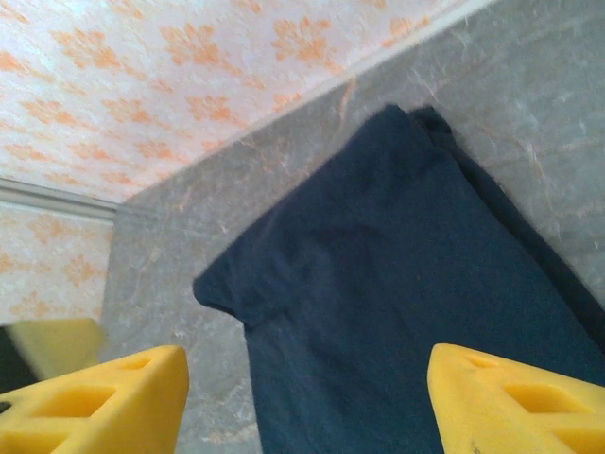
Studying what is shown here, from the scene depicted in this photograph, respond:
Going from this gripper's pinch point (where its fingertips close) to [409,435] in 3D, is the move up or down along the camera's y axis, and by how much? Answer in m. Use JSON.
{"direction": "down", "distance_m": 0.081}

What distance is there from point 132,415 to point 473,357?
70 millimetres

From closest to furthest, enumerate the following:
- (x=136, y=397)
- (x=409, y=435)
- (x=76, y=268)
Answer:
(x=136, y=397)
(x=409, y=435)
(x=76, y=268)

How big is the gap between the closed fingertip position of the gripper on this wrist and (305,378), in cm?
17.1

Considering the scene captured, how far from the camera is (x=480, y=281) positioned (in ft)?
0.635

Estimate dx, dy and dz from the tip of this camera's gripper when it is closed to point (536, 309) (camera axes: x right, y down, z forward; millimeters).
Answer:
(108, 5, 79)

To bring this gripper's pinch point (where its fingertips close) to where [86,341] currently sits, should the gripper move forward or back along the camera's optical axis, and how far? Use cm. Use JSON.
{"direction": "forward", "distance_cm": 7.8}

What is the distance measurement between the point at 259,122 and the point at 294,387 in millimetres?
268

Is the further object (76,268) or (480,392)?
(76,268)

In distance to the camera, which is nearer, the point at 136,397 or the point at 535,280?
the point at 136,397

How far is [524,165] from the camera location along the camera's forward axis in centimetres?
20.4

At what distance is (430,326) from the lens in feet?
0.679

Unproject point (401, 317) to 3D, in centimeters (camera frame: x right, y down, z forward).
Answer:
(5.7, 5.6, 22.0)

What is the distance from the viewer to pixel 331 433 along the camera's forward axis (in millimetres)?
231

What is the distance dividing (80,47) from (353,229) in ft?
0.944

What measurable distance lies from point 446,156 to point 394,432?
16.2 cm

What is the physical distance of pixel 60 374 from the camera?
151 mm

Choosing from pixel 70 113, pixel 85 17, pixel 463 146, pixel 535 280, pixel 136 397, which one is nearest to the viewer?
pixel 136 397

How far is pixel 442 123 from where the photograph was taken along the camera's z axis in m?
0.240

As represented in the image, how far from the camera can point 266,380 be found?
0.282 m

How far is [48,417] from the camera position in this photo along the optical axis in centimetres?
6.0

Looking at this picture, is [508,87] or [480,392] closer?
[480,392]

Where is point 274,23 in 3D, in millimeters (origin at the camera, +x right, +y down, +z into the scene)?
(-25, -160, 293)

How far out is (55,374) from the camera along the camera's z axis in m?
0.150

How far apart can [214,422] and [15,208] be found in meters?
0.536

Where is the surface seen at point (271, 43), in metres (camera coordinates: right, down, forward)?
(-0.030, -0.154, 0.315)

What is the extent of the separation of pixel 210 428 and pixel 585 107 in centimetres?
39.2
